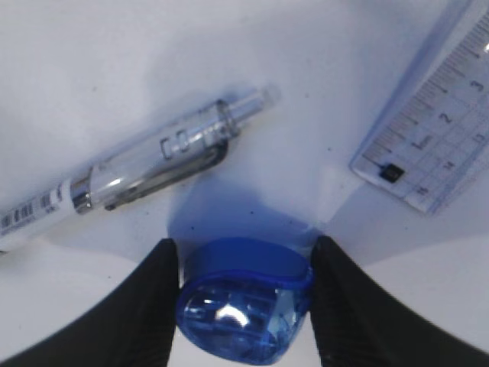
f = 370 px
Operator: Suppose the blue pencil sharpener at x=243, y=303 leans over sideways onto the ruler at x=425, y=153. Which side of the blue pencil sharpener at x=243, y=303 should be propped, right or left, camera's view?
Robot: Right
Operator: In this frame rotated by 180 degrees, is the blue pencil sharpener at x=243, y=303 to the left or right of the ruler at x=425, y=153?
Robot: Right
